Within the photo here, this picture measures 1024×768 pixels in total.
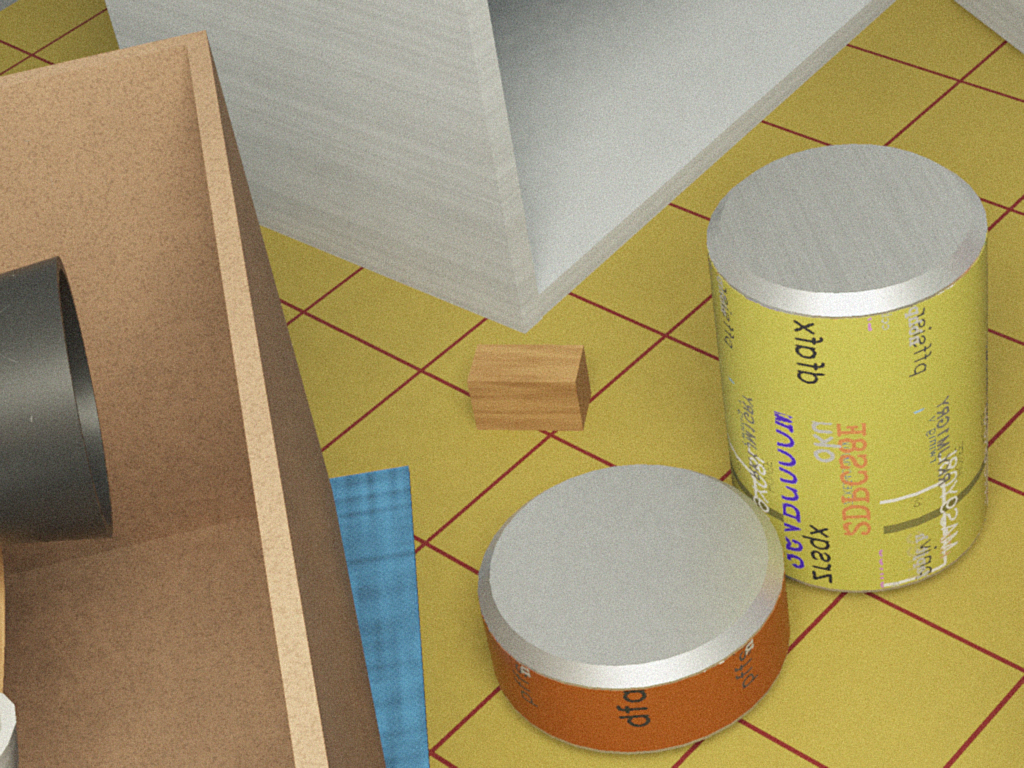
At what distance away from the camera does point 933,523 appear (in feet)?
1.958

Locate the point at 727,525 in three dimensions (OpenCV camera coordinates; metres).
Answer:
(0.060, 0.039, 0.594)

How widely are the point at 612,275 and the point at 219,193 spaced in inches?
10.16

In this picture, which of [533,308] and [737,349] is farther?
[533,308]

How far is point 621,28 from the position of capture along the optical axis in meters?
0.847

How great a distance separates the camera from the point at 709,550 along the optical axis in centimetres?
58.7

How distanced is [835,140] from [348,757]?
418 mm

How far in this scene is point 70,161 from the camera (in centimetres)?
57.7

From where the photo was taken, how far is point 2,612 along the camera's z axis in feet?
1.684

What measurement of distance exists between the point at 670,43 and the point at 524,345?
0.197 meters

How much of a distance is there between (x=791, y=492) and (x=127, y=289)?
195 millimetres

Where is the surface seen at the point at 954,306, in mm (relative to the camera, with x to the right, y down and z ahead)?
(114, -20, 553)

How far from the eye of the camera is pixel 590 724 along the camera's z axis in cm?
57.2

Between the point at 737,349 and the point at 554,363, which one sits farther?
the point at 554,363

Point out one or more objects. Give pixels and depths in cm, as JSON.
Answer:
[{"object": "block", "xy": [529, 387], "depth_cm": 67.6}]

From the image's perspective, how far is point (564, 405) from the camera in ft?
2.226

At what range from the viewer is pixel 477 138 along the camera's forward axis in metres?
0.679

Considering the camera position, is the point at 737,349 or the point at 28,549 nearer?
the point at 737,349
